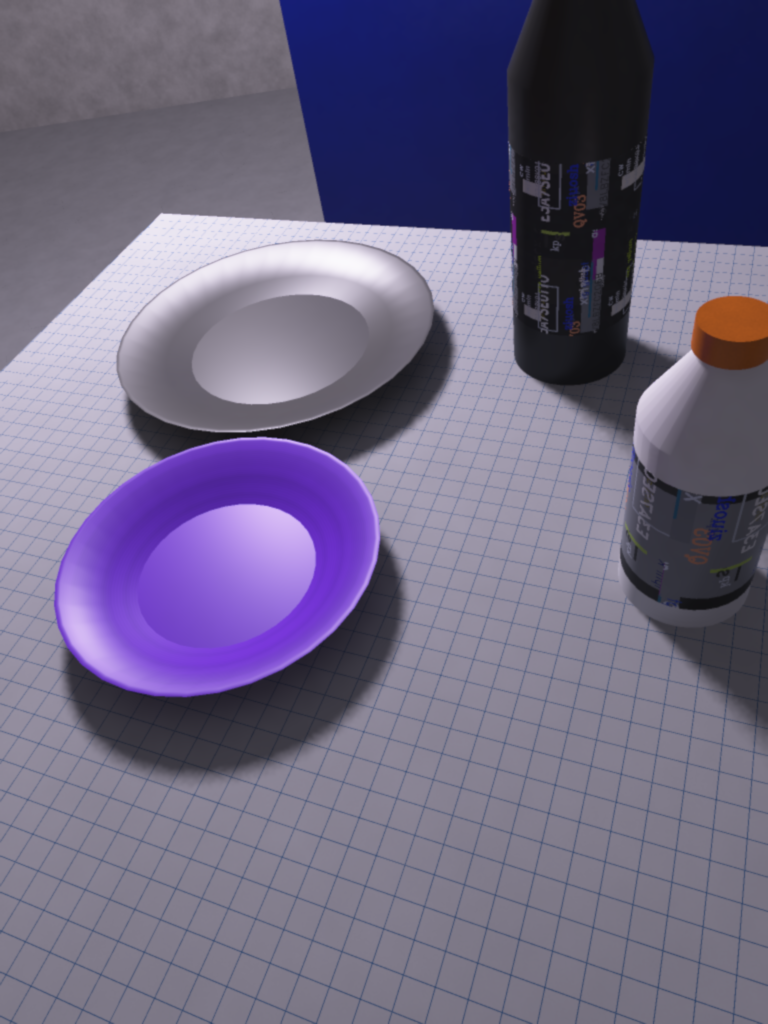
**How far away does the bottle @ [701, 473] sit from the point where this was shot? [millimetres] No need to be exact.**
328 mm

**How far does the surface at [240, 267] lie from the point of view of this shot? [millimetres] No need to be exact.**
668 mm

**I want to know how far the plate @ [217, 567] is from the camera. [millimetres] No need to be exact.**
468 mm

